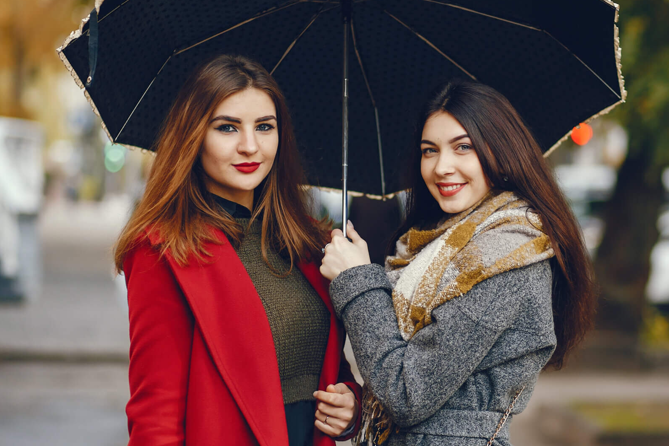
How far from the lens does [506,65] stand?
315 cm

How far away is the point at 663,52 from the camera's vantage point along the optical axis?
8254 mm

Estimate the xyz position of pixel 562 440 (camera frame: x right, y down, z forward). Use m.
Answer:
(1.78, 1.70, 8.80)

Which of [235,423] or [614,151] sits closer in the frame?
[235,423]

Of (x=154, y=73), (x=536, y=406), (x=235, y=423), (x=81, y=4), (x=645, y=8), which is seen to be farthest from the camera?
(x=81, y=4)

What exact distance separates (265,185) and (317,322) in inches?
14.8

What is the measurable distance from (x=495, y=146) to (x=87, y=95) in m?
0.97

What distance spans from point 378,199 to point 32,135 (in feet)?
51.9

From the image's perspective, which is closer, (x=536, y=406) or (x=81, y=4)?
(x=536, y=406)

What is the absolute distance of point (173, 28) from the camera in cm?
300

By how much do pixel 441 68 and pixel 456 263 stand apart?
0.86 meters

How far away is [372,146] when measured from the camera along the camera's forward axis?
135 inches

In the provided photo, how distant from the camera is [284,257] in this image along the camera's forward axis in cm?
284

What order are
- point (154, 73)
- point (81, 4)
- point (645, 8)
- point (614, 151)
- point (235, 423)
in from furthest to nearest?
point (614, 151), point (81, 4), point (645, 8), point (154, 73), point (235, 423)

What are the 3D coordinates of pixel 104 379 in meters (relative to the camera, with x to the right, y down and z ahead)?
(-2.05, 1.40, 10.33)

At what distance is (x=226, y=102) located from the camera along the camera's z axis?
2.73 meters

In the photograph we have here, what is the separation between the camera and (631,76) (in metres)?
8.46

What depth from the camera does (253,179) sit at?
9.03ft

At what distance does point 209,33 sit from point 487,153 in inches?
34.5

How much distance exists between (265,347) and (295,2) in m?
1.02

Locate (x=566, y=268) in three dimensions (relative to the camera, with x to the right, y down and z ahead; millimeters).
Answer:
(555, 108, 2707)

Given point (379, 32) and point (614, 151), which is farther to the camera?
point (614, 151)

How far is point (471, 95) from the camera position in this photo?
8.95 ft
